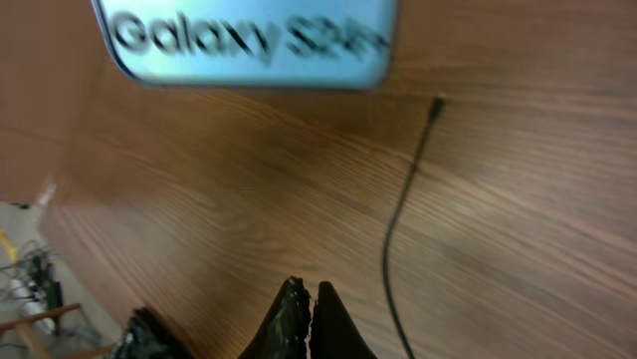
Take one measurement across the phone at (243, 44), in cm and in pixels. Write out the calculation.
Real size ≈ 7.7 cm
Opposite edges: (106, 44), (390, 44)
Size in pixels = 390 − 106 = 284 px
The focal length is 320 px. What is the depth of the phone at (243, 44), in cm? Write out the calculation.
Distance from the camera = focal length × real size ÷ size in pixels = 320 × 7.7 ÷ 284 = 8.7 cm
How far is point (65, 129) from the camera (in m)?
0.698
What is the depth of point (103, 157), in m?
0.639
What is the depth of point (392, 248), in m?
0.354
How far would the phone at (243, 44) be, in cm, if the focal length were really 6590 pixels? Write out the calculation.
Distance from the camera = focal length × real size ÷ size in pixels = 6590 × 7.7 ÷ 284 = 178.7 cm
